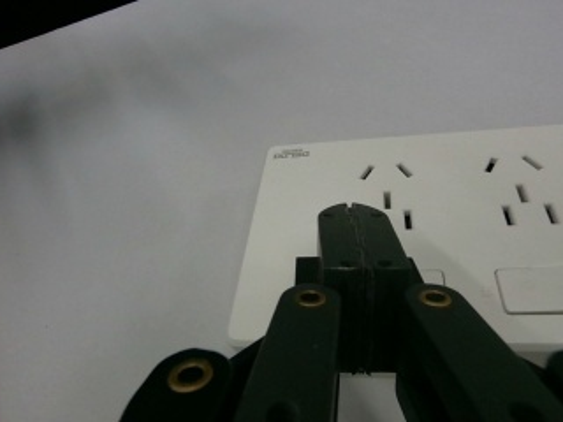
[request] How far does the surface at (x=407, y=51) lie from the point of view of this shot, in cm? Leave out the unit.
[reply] 23.3
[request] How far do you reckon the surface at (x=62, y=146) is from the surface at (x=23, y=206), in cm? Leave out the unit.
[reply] 4.8
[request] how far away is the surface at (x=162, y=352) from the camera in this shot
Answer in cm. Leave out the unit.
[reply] 14.0
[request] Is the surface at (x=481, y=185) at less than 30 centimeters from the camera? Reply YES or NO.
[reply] YES.
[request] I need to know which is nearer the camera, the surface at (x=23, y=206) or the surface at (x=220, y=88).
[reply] surface at (x=23, y=206)
